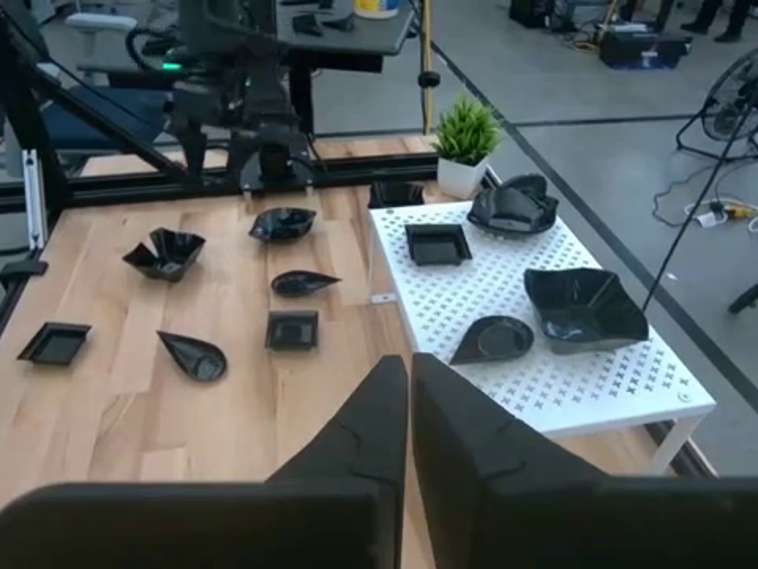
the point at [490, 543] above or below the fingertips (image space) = below
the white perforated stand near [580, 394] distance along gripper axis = 25.5 centimetres
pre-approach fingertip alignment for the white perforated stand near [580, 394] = 16.3 centimetres to the right, then 16.7 centimetres down
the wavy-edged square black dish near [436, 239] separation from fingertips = 44.8 centimetres
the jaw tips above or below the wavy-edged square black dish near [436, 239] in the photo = below
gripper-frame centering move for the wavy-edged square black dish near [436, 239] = 6.8 centimetres to the right, then 8.9 centimetres down
